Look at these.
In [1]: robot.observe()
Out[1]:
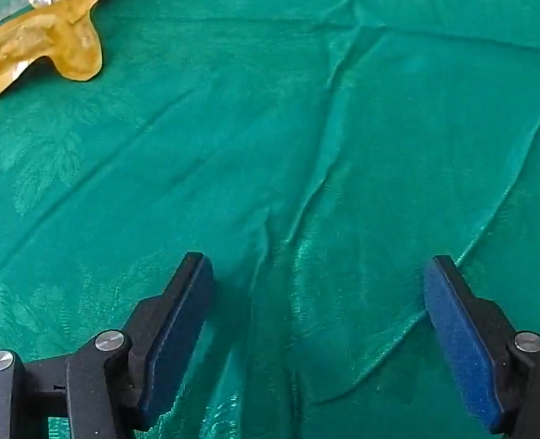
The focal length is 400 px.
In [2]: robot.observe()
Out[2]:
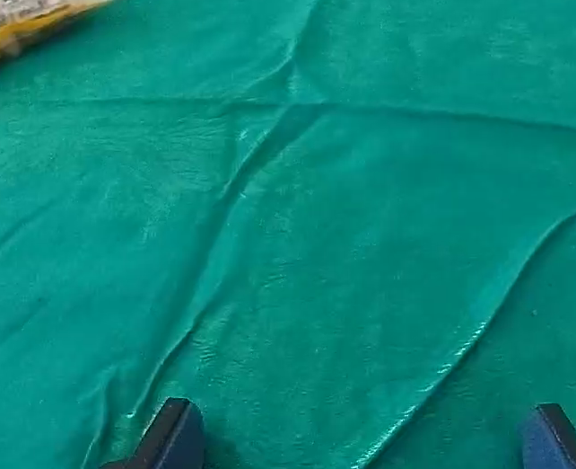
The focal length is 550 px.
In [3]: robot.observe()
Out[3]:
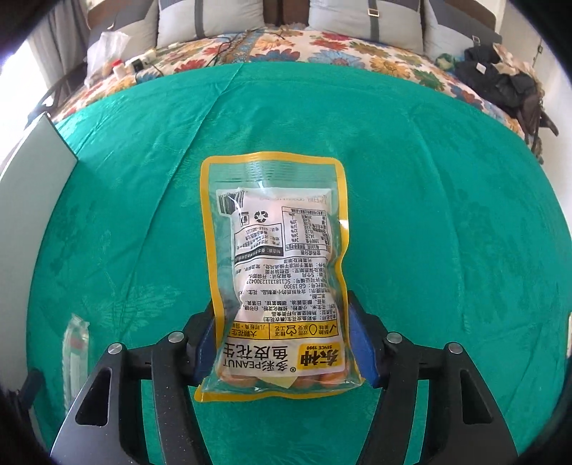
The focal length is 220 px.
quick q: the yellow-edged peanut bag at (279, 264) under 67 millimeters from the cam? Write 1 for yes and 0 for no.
0
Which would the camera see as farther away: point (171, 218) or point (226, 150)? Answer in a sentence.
Point (226, 150) is more distant.
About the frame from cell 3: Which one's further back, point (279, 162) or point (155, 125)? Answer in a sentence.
Point (155, 125), it's more distant.
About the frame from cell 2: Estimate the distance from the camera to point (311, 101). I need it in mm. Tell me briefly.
Estimated at 207 millimeters.
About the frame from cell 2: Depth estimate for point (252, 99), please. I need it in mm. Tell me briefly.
Roughly 210 millimeters from the viewpoint.
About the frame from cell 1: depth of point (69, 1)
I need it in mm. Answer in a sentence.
The depth is 185 millimeters.
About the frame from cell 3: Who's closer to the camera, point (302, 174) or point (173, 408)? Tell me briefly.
Point (173, 408), it seems.
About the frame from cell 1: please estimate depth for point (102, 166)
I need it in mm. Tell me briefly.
Somewhere near 157 millimeters.
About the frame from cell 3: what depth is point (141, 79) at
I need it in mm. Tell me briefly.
Approximately 490 millimeters.
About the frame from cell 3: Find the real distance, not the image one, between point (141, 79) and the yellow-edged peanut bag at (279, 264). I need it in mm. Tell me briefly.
About 826 millimeters.
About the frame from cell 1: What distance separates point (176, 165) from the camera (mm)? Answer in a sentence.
The camera is 154 millimeters from point (176, 165).
